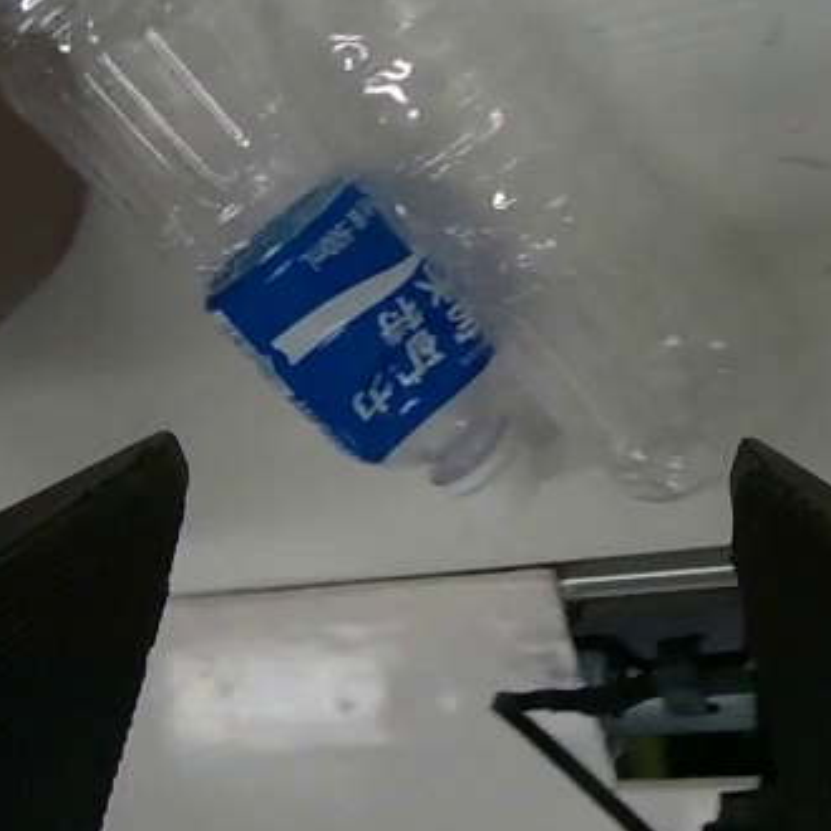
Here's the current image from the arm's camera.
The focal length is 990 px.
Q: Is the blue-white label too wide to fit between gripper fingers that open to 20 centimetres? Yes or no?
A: no
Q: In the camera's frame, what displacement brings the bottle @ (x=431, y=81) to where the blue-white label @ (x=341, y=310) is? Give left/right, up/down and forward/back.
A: 2.4 centimetres to the left, 6.8 centimetres down, 1.5 centimetres back
